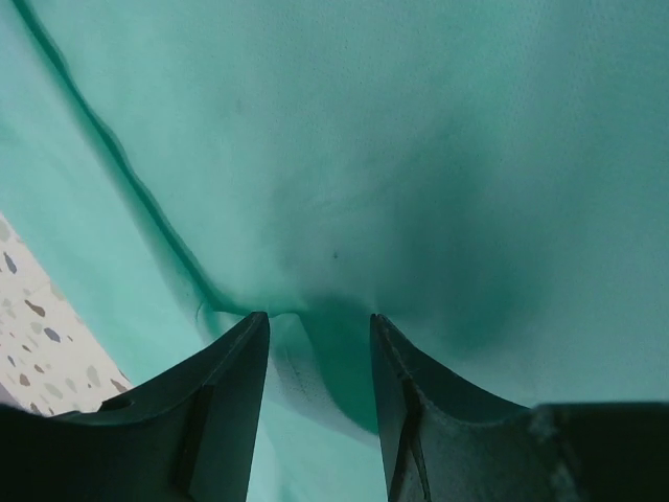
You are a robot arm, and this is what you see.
Of the surface at (x=524, y=317) and the surface at (x=536, y=88), the one sitting further away is the surface at (x=524, y=317).
